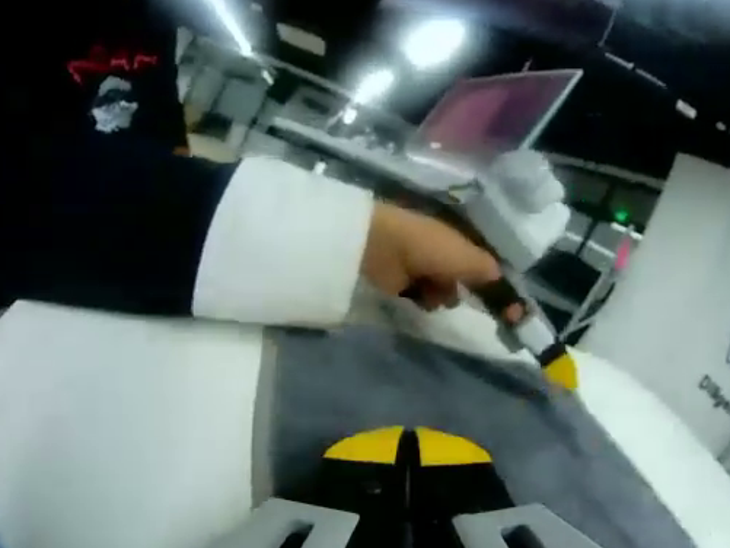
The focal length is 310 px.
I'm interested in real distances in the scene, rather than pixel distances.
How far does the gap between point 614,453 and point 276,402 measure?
31.0 centimetres

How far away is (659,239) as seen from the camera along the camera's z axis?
1.634m

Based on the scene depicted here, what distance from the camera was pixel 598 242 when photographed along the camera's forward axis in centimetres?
283.3

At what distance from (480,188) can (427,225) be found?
50mm

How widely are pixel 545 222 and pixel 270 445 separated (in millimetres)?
215

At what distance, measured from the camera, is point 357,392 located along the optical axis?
171mm

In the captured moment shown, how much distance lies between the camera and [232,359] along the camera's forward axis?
15.3 cm

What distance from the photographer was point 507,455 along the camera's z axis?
0.514 ft

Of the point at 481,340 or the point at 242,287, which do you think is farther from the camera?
the point at 481,340

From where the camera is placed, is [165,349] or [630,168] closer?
[165,349]

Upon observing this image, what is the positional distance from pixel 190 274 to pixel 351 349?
119 mm

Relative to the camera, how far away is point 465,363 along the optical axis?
260 millimetres

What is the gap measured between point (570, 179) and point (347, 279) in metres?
4.385

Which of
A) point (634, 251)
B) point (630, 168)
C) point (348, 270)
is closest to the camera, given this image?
point (348, 270)

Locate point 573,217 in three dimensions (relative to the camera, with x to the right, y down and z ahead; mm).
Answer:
(2604, -747, 3229)

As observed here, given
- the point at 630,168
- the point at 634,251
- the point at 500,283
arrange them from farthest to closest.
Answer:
the point at 630,168
the point at 634,251
the point at 500,283

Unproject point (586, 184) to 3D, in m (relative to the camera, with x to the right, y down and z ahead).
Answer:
(2.797, -1.203, 3.112)

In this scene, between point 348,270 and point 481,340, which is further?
point 481,340

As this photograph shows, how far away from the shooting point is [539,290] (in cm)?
207.0

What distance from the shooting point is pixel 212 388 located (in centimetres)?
12.8

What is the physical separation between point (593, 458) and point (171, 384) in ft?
1.017

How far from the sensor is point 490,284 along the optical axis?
20.6 centimetres

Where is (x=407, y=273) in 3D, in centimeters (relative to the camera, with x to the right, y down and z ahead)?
(2.9, -0.1, 21.4)
